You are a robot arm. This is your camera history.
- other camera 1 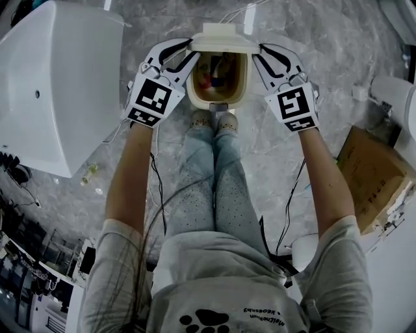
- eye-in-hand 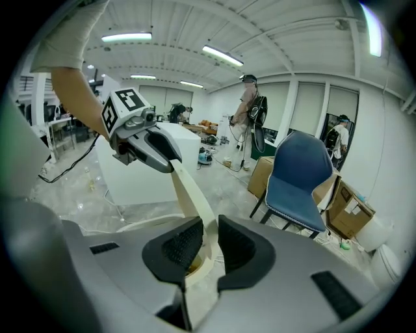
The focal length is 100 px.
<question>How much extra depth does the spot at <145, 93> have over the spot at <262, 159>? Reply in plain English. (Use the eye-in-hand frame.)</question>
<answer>Depth-wise, the spot at <145, 93> exceeds the spot at <262, 159> by 3.54 m.</answer>
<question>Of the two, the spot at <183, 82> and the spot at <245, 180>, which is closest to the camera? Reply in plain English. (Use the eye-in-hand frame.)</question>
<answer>Comparing how far the spot at <183, 82> and the spot at <245, 180> are from the camera, the nearer is the spot at <245, 180>.</answer>
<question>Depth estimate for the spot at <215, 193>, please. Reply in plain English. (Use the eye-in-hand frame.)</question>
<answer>The z-distance from the camera to the spot at <215, 193> is 1.11 m.</answer>
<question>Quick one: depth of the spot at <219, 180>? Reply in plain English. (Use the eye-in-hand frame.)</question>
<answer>By my estimate, the spot at <219, 180> is 1.39 m from the camera.</answer>
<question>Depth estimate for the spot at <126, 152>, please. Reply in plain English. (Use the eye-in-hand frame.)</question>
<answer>The estimated depth of the spot at <126, 152> from the camera is 0.18 m.</answer>
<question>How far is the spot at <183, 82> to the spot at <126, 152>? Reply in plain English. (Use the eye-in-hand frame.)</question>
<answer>Measured point to point, the spot at <183, 82> and the spot at <126, 152> are 5.96 m apart.</answer>
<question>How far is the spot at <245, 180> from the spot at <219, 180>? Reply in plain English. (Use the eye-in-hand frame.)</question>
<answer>The direct distance between the spot at <245, 180> and the spot at <219, 180> works out to 0.45 m.</answer>
